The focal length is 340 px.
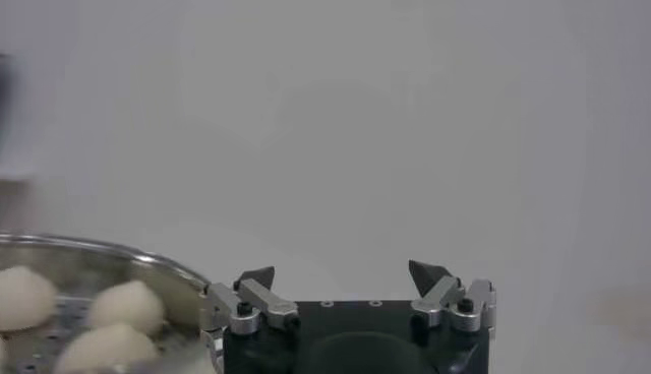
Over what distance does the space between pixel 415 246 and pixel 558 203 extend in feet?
0.68

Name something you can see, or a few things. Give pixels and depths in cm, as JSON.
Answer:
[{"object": "baozi", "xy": [127, 304], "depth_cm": 37.0}]

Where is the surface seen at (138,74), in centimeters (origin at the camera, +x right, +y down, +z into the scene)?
(-41.2, -25.8, 72.4)

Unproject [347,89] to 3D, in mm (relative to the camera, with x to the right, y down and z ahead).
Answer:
(34, -180, 584)

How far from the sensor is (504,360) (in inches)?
18.17

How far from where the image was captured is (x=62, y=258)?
1.292 feet

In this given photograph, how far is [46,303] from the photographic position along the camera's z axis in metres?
0.36

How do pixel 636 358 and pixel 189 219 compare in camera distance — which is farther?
pixel 189 219

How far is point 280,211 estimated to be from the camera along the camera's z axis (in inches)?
23.28

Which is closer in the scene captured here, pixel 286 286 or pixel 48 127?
pixel 286 286

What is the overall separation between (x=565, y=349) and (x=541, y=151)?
0.892ft

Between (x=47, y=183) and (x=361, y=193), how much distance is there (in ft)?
2.38

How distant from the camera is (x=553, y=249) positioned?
0.46 m

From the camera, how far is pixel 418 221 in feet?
1.71

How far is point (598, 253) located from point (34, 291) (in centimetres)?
68.3

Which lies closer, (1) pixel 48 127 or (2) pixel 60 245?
(2) pixel 60 245

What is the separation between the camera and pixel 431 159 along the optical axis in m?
0.53

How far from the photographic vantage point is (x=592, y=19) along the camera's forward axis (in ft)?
1.59
